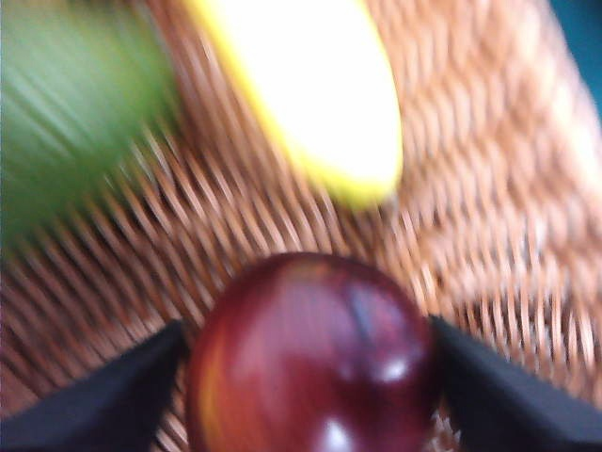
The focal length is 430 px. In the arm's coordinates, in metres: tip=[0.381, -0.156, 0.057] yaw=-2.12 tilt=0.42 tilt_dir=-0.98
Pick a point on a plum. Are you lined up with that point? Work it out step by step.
Plum: at (309, 358)
Where the gripper would land: (311, 329)
Offset right in the picture ≈ -0.006 m
Offset up in the picture ≈ 0.001 m
Picture right, in the arm's axes = (cos(yaw), sin(yaw)) = (cos(-2.12), sin(-2.12)) = (-0.522, -0.853)
Picture up, in the arm's axes = (-sin(yaw), cos(yaw)) = (0.853, -0.522)
Move = offset right * picture right + offset up * picture up = -0.006 * (-0.522, -0.853) + 0.001 * (0.853, -0.522) = (0.004, 0.005) m
Goal = tip + move = (0.381, -0.156) + (0.004, 0.005) = (0.385, -0.151) m
Distance to move = sqrt(0.004^2 + 0.005^2) = 0.006 m
Lined up (within 0.02 m)? 0.006 < 0.02, so yes
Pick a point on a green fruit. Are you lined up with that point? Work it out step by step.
Green fruit: at (66, 114)
Where the gripper would land: (311, 329)
Offset right in the picture ≈ -0.056 m
Offset up in the picture ≈ 0.053 m
Picture right, in the arm's axes = (cos(yaw), sin(yaw)) = (cos(-2.12), sin(-2.12)) = (-0.522, -0.853)
Picture up, in the arm's axes = (-sin(yaw), cos(yaw)) = (0.853, -0.522)
Move = offset right * picture right + offset up * picture up = -0.056 * (-0.522, -0.853) + 0.053 * (0.853, -0.522) = (0.074, 0.020) m
Goal = tip + move = (0.381, -0.156) + (0.074, 0.020) = (0.455, -0.136) m
Distance to move = sqrt(0.074^2 + 0.020^2) = 0.077 m
Lined up (within 0.02 m)? 0.077 >= 0.02, so no
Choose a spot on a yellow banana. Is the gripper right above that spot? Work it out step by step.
Yellow banana: at (309, 93)
Where the gripper would land: (311, 329)
Offset right in the picture ≈ -0.003 m
Offset up in the picture ≈ 0.061 m
Picture right, in the arm's axes = (cos(yaw), sin(yaw)) = (cos(-2.12), sin(-2.12)) = (-0.522, -0.853)
Picture up, in the arm's axes = (-sin(yaw), cos(yaw)) = (0.853, -0.522)
Move = offset right * picture right + offset up * picture up = -0.003 * (-0.522, -0.853) + 0.061 * (0.853, -0.522) = (0.054, -0.029) m
Goal = tip + move = (0.381, -0.156) + (0.054, -0.029) = (0.435, -0.185) m
Distance to move = sqrt(0.054^2 + (-0.029)^2) = 0.061 m
Lined up (within 0.02 m)? 0.061 >= 0.02, so no
